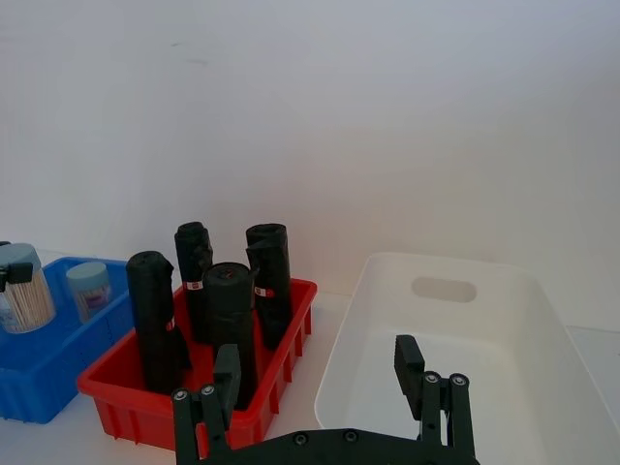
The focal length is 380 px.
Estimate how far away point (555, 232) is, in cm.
49.9
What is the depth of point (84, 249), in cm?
74.7
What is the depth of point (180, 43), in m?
0.543
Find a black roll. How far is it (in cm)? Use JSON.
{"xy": [165, 356], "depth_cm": 39.7}
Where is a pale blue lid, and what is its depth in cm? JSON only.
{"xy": [87, 276], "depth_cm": 50.9}
